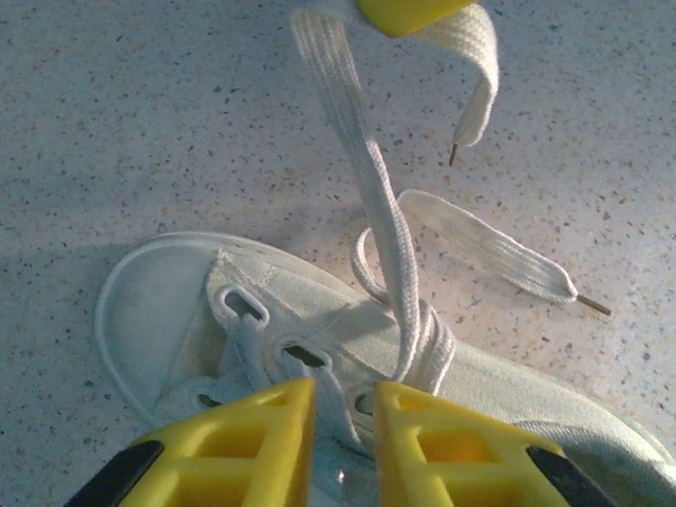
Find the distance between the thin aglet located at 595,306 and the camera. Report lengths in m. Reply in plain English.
In camera coordinates, the thin aglet located at 595,306 has a depth of 0.202 m.
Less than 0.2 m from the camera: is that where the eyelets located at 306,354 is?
yes
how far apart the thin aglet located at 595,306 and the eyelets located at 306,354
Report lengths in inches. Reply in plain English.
The distance from the thin aglet located at 595,306 to the eyelets located at 306,354 is 5.8 in.
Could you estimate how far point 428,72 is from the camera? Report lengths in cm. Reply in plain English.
The range from the camera to point 428,72 is 22.7 cm.
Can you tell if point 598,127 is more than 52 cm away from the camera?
no
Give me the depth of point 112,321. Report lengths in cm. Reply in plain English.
From the lens, point 112,321 is about 16.3 cm away.
